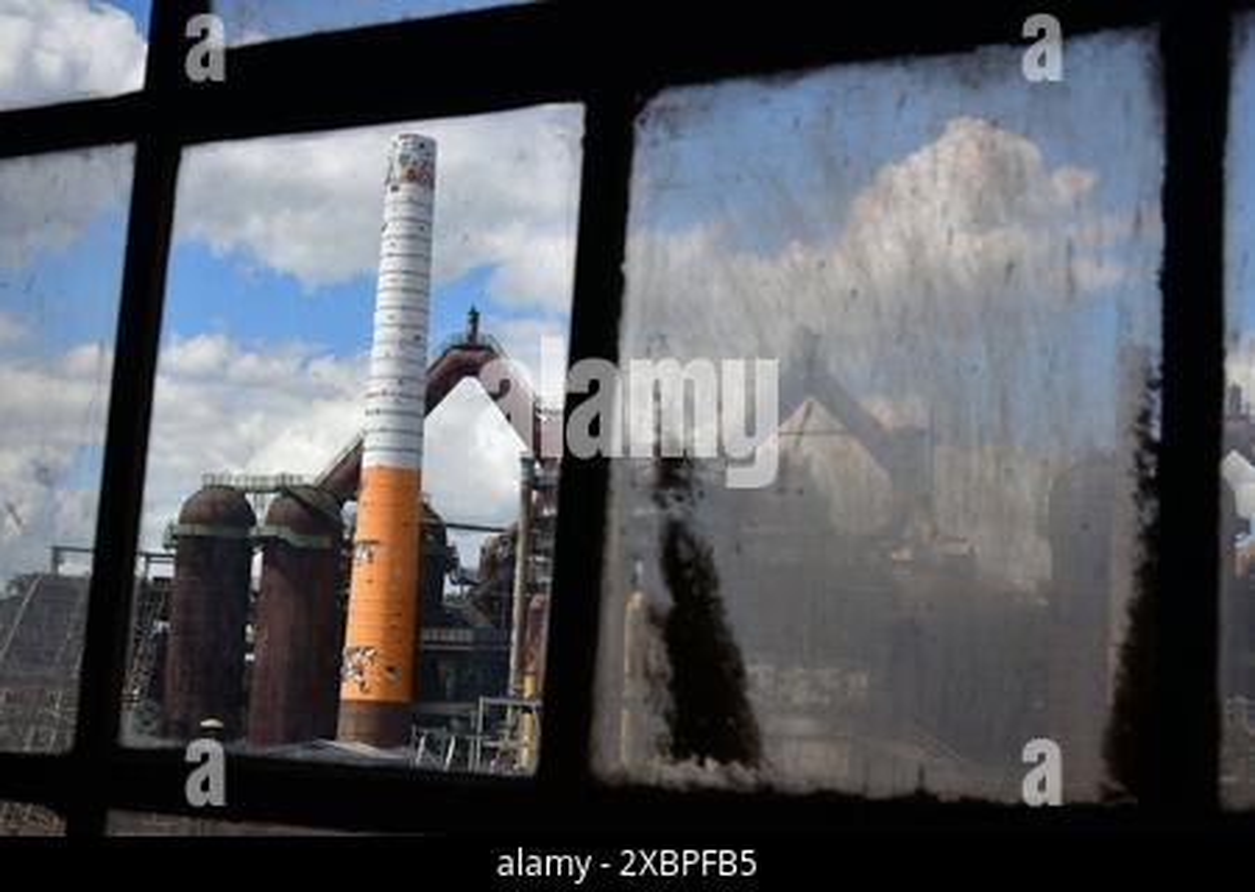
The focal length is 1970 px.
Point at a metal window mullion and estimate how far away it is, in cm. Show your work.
Position in the image: (584, 472)
Edge pixels: (561, 790), (612, 93)
Span in pixels = √((612 − 561)² + (790 − 93)²) = 699 px
Physical span ≈ 44.6 cm
Distance from the camera = focal length × physical span / span in pixels = 1970 × 44.6 / 699 = 125.7 cm
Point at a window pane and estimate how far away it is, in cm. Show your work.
Position in the image: (882, 425)
Edge pixels: (810, 787), (960, 57)
Span in pixels = √((960 − 810)² + (787 − 57)²) = 745 px
Physical span ≈ 45.4 cm
Distance from the camera = focal length × physical span / span in pixels = 1970 × 45.4 / 745 = 120.1 cm
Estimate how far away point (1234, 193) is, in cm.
112.0
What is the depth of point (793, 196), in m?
1.25
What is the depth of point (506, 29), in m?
1.32
